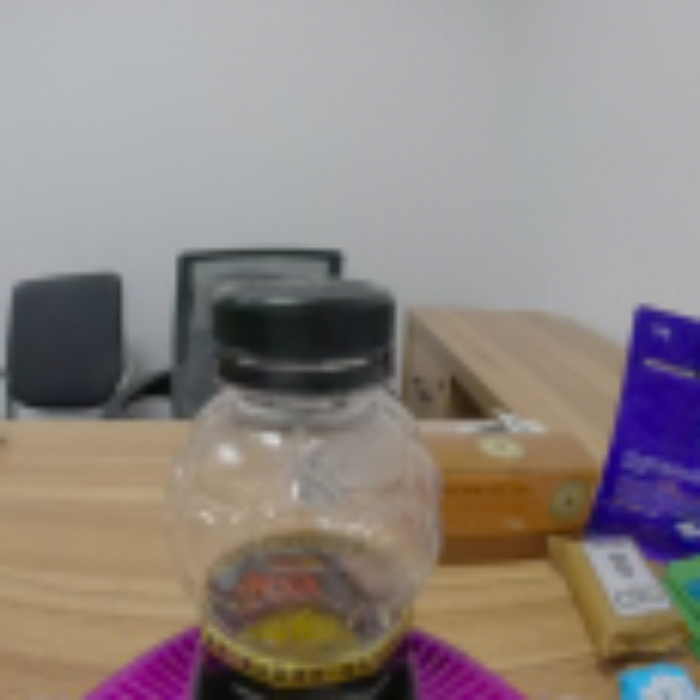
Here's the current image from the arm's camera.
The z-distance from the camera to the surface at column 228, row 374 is 0.10 metres.
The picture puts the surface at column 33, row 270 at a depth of 1.57 metres.
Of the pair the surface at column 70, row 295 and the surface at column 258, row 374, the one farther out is the surface at column 70, row 295.
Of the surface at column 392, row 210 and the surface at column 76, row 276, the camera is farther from the surface at column 392, row 210.
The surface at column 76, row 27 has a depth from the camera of 1.38 metres.
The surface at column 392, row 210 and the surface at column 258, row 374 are 1.66 metres apart.
